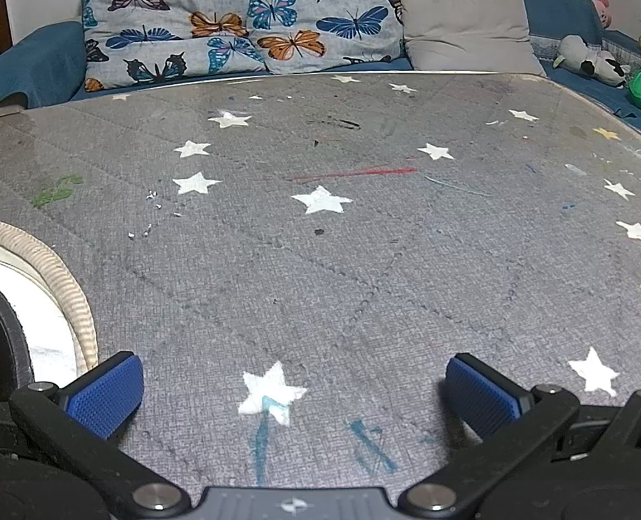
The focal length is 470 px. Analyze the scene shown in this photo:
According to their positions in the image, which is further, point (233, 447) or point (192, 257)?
point (192, 257)

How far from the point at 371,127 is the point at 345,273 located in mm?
175

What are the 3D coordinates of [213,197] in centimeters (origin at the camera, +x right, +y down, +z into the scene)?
(-6.4, -3.7, 27.1)

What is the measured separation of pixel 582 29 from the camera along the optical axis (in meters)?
1.656

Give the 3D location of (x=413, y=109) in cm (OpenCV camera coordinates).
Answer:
(8.5, -13.4, 39.5)

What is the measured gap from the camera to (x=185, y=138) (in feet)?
1.099

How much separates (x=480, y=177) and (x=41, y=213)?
0.966 ft

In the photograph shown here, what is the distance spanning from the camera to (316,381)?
0.578 feet

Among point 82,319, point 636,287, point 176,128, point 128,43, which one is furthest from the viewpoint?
point 128,43

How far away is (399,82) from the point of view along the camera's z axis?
453mm

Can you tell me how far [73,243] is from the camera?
9.05 inches

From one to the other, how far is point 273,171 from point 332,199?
0.156 feet

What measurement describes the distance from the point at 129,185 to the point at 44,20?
173.5 cm

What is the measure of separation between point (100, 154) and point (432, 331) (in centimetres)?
26.6

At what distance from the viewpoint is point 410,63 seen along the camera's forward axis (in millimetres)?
1501

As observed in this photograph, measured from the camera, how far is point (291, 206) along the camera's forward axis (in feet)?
0.877

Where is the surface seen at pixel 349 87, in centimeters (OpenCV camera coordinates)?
(2.9, -16.8, 43.0)

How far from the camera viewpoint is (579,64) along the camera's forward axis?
1.545m

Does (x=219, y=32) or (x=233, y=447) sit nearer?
(x=233, y=447)

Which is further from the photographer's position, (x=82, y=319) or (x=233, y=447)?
(x=82, y=319)

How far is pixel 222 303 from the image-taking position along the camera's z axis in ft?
0.675

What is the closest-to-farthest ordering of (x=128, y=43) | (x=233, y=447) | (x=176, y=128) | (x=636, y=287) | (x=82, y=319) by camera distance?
(x=233, y=447), (x=82, y=319), (x=636, y=287), (x=176, y=128), (x=128, y=43)

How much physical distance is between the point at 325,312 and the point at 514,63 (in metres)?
1.630
